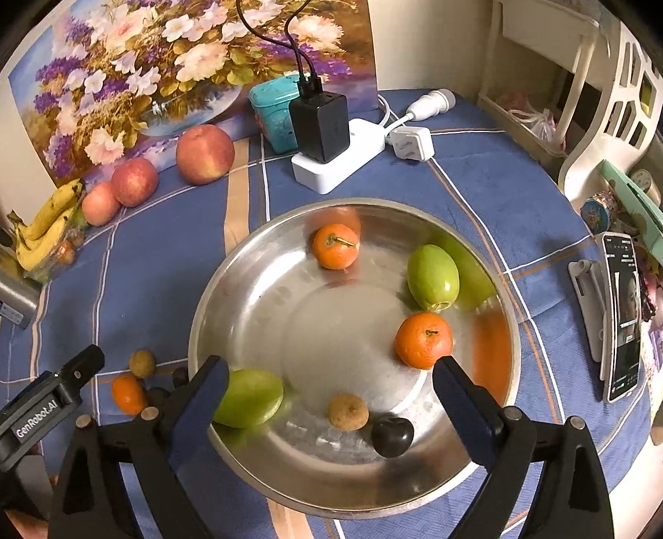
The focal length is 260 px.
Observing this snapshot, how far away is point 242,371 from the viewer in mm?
156

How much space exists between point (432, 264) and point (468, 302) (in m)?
0.046

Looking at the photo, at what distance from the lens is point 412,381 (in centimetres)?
17.2

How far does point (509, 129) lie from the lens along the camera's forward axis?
0.335 meters

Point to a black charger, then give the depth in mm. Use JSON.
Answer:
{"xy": [319, 126], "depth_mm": 209}

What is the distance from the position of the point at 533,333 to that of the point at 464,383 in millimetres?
159

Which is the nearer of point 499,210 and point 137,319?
point 137,319

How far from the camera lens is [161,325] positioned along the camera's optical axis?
20.8 centimetres

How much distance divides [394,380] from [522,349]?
11.5 centimetres

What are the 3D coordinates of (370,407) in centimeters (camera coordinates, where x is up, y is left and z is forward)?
(-9.7, -2.8, 16.6)

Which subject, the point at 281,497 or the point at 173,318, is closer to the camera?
the point at 281,497

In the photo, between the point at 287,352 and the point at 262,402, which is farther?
the point at 287,352

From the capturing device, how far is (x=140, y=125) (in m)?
0.276

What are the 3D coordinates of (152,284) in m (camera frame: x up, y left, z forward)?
(-0.013, 0.188, 0.232)

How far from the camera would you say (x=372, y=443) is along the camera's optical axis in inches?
5.98

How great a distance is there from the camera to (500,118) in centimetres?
35.8

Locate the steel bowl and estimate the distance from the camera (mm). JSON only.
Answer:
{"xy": [252, 265], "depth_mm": 209}

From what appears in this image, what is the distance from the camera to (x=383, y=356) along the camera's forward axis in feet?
0.603

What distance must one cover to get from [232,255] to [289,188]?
0.379 feet
